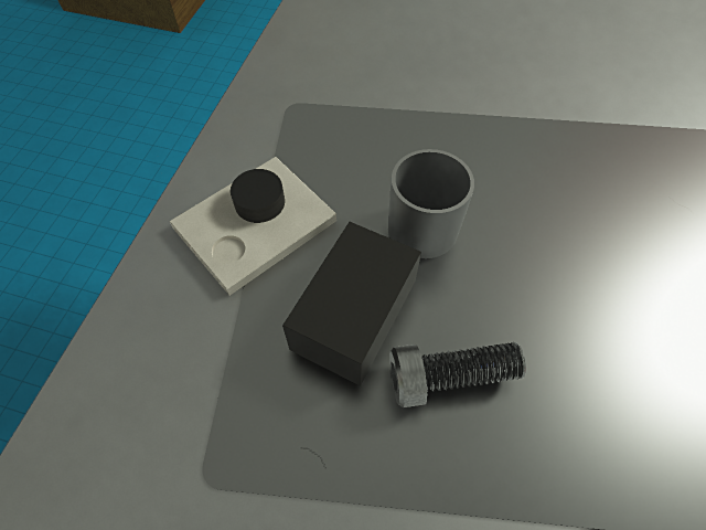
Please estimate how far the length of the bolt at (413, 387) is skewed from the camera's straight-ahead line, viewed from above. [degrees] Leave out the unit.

82

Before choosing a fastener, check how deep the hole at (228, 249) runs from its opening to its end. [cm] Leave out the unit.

0.3

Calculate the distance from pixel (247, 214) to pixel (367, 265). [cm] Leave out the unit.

9.0

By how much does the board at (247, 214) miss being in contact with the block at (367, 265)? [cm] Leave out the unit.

2.4

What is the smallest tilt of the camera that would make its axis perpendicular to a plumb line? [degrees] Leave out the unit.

59

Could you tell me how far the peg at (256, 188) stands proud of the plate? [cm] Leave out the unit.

1.4

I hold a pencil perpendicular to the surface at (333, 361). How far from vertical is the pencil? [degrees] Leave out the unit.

90

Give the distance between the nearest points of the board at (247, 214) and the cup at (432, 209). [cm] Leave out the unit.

3.4

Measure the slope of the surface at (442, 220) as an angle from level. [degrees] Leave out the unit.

89

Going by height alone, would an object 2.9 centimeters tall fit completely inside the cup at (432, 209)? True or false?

true

